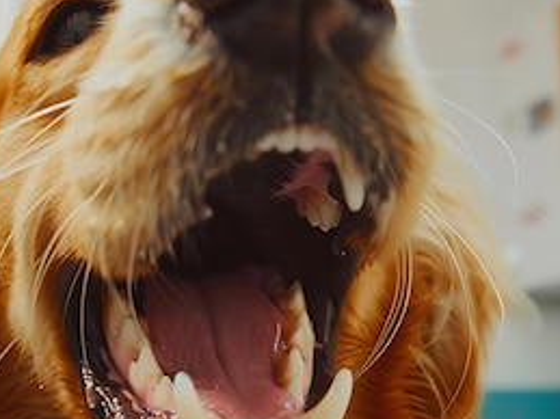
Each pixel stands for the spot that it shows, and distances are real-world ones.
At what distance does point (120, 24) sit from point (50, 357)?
297mm

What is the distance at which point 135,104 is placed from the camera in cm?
59

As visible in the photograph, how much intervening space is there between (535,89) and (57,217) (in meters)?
2.89

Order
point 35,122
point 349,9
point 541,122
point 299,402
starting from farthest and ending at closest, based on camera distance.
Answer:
point 541,122 > point 35,122 > point 299,402 > point 349,9

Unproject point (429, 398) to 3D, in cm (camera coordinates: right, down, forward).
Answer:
(14, 18, 88)

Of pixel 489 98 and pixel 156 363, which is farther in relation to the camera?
pixel 489 98

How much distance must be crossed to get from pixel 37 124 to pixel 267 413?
0.34 meters

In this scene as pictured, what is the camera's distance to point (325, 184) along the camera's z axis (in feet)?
2.08

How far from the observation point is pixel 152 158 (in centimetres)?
59

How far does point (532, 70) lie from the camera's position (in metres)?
3.38

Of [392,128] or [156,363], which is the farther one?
[156,363]

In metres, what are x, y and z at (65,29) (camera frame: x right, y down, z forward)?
(-0.19, -0.16, 0.84)

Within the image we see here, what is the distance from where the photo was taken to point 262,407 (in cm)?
66

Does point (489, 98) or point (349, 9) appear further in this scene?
point (489, 98)

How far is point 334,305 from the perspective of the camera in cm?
74

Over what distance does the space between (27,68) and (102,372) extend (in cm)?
29

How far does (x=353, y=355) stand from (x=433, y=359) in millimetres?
97

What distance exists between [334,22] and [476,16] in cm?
315

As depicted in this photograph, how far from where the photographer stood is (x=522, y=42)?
3449 millimetres

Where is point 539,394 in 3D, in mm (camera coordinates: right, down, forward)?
(926, 665, 3430)

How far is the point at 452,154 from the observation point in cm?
79

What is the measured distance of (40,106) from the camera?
32.1 inches

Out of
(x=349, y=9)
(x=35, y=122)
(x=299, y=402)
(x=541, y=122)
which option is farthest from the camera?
(x=541, y=122)
